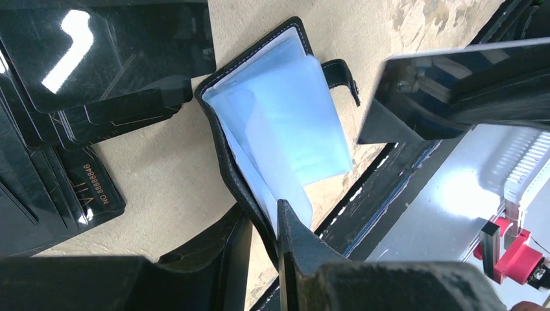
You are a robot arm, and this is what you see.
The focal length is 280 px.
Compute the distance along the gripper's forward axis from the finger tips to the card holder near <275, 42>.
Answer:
~83 millimeters
